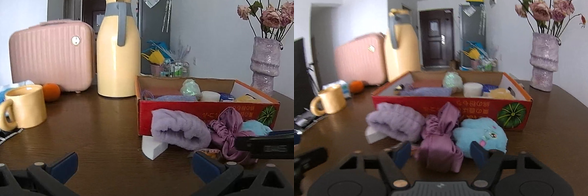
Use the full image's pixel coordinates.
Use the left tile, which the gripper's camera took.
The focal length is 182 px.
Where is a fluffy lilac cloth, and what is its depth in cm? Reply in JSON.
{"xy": [179, 132], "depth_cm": 27.7}
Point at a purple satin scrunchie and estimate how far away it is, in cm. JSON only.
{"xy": [229, 135], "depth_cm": 25.8}
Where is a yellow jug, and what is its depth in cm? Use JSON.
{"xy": [119, 52], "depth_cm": 49.6}
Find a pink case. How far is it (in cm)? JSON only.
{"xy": [52, 57], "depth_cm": 52.1}
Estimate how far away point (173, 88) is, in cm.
52.3
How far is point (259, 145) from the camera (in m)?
0.153
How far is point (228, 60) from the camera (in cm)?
125.1
